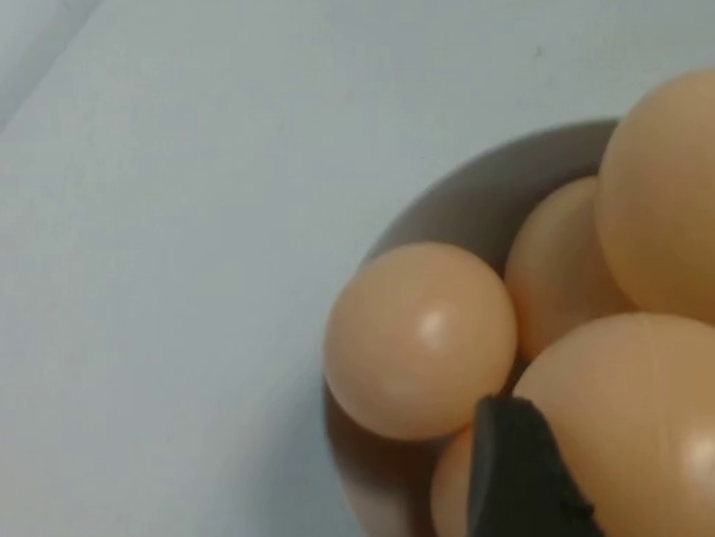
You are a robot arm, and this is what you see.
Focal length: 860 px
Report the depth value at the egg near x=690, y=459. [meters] Around 0.113 meters.
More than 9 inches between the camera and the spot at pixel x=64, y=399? yep
